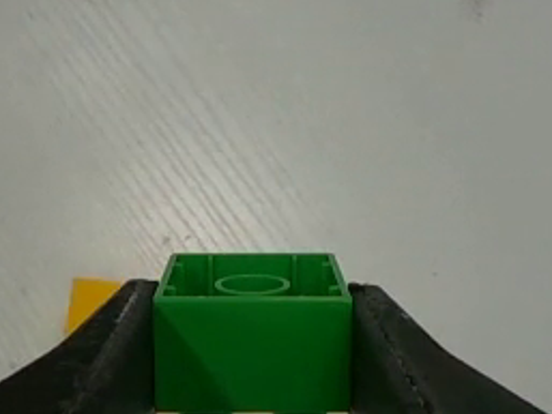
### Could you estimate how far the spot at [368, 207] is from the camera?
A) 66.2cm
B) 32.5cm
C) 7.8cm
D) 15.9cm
B

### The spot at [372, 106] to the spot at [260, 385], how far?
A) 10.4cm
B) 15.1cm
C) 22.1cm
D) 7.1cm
C

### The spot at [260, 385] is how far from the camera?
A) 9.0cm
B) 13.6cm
B

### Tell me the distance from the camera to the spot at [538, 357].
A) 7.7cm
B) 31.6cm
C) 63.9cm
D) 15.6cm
B

